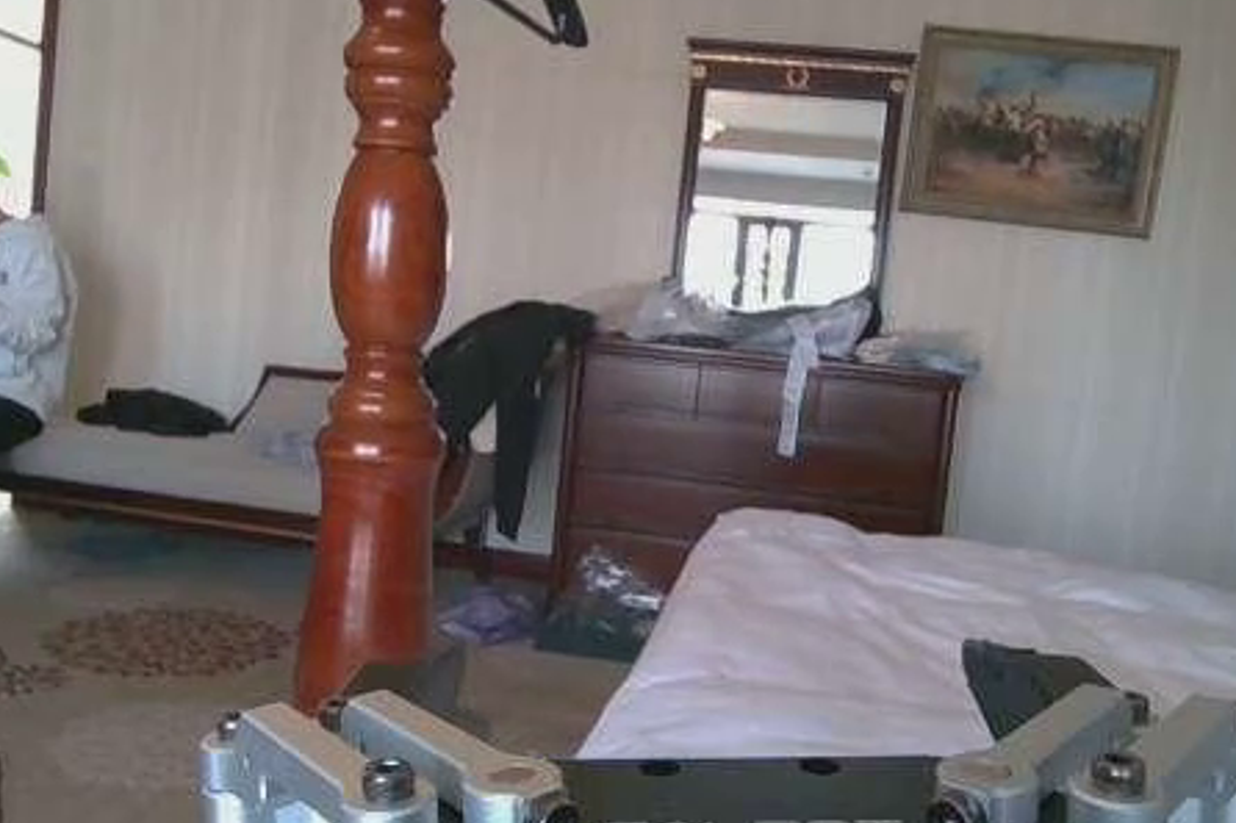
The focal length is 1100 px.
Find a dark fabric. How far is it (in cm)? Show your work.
Location: (134, 411)
Edges: (99, 403), (225, 421)
Span in pixels = sqrt((225 - 99)^2 + (421 - 403)^2) = 127 px
Real span ≈ 42.3 cm
Distance = focal length * real span / span in pixels = 1100 * 42.3 / 127 = 366.4 cm
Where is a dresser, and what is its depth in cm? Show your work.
Location: (674, 425)
Edges: (564, 460), (943, 494)
Span in pixels = sqrt((943 - 564)^2 + (494 - 460)^2) = 381 px
Real span ≈ 113.3 cm
Distance = focal length * real span / span in pixels = 1100 * 113.3 / 381 = 327.1 cm
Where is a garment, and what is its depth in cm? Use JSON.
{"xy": [4, 350], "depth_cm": 321.8}
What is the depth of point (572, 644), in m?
3.087
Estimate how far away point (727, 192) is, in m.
3.649
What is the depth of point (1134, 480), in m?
3.568
